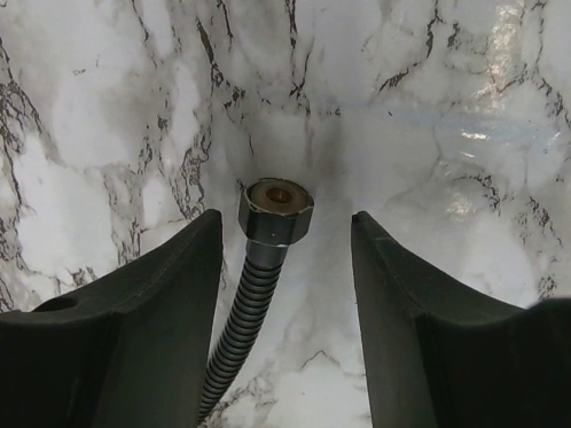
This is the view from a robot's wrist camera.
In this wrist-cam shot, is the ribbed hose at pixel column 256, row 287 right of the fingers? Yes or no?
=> no
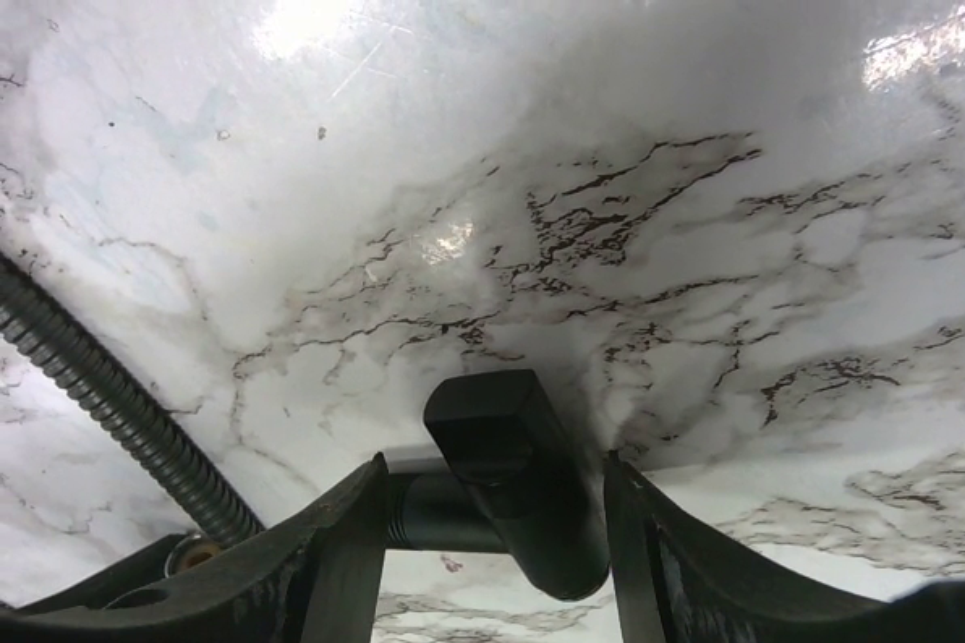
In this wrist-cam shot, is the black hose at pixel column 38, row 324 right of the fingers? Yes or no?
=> no
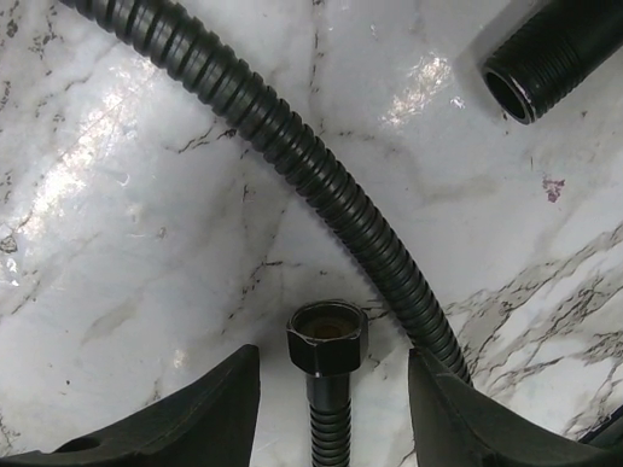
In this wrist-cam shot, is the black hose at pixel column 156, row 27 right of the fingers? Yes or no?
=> no
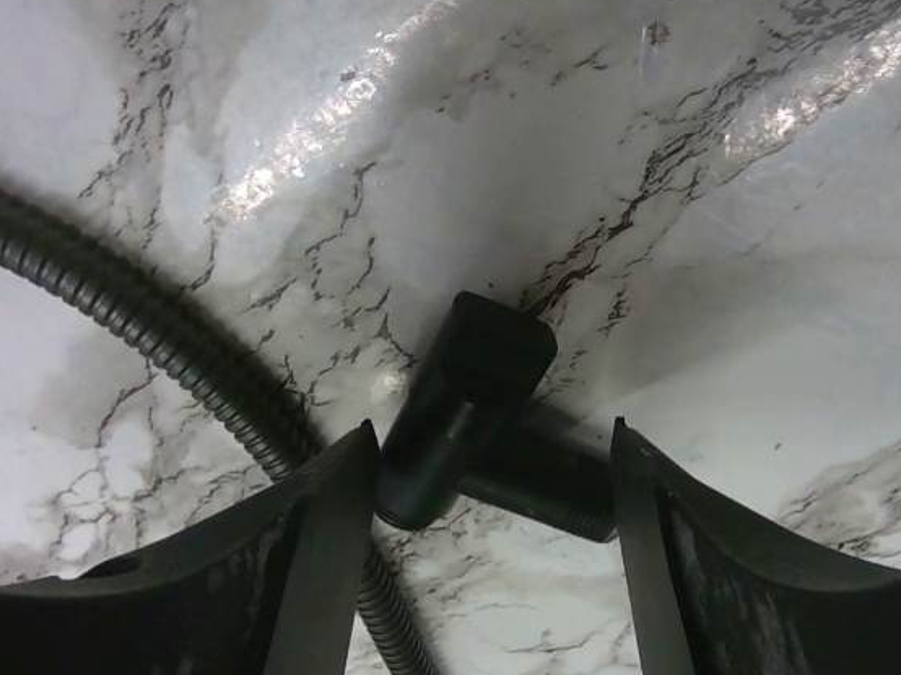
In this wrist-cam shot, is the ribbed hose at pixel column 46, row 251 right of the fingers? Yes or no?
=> no
